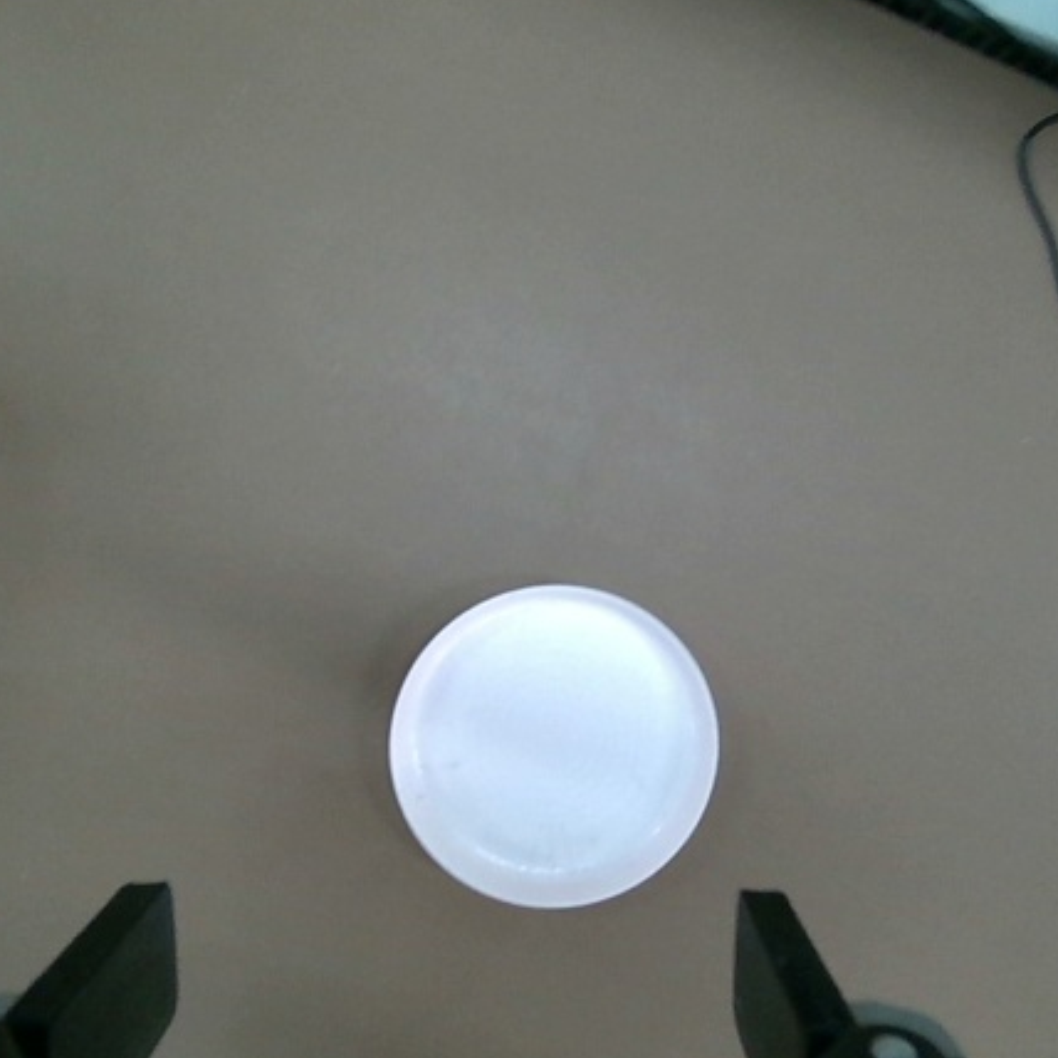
In reality, the plate seen at (557, 723) is 185mm wide.
